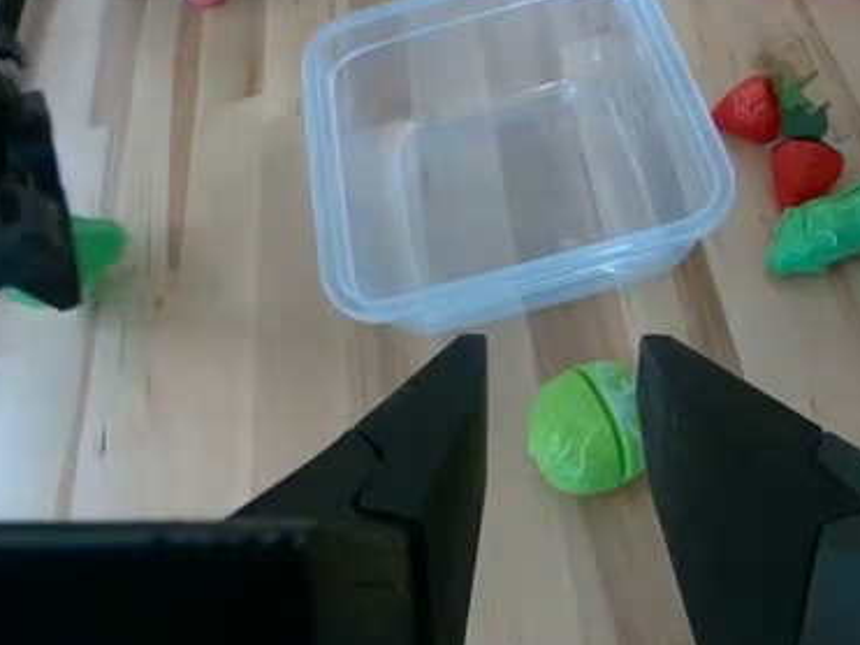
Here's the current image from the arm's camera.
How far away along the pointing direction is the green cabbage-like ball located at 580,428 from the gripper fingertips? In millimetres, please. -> The green cabbage-like ball located at 580,428 is 153 mm ahead.
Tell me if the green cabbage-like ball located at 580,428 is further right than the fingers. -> Yep
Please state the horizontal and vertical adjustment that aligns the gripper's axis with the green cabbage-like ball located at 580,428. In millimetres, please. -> The in-plane displacement from the gripper axis to the green cabbage-like ball located at 580,428 amounts to 17 mm right and 111 mm down.
